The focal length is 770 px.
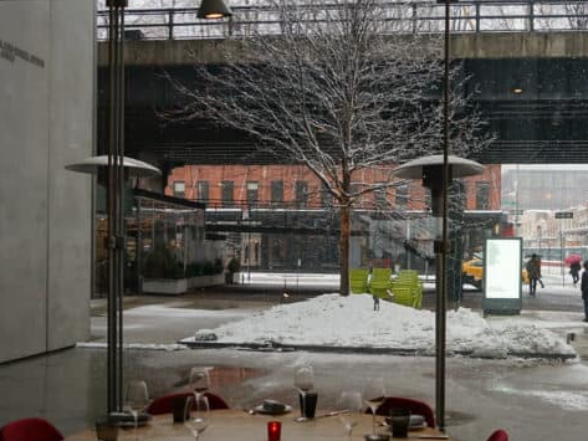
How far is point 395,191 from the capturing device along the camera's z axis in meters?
6.02

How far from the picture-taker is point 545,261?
605 cm

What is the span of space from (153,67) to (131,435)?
141 inches

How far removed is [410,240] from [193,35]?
2379 millimetres

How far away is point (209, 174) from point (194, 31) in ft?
3.82

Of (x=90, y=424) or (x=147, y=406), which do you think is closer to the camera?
(x=147, y=406)

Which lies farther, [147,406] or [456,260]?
[456,260]

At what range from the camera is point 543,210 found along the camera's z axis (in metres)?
6.06

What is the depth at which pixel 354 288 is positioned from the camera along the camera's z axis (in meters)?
6.63

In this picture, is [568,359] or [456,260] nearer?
[456,260]

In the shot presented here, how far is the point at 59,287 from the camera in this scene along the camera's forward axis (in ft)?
32.9

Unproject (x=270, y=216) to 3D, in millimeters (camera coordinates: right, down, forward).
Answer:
(-185, -23, 6611)

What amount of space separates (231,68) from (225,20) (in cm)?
86

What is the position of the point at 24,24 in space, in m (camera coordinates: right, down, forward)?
(-2.93, -2.13, 9.14)

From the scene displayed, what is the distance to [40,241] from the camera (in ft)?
32.0

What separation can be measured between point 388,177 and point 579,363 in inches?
129

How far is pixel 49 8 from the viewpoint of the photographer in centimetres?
948

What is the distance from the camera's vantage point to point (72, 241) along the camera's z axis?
10.2 m

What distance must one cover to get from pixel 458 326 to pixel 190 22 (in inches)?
125

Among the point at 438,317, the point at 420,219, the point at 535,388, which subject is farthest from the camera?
the point at 535,388

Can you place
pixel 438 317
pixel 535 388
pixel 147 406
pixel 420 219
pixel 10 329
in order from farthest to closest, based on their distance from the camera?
pixel 10 329 > pixel 535 388 > pixel 420 219 > pixel 438 317 > pixel 147 406

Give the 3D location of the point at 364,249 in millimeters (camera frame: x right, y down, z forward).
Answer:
(596, 242, 6414)

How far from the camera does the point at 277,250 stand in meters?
6.72
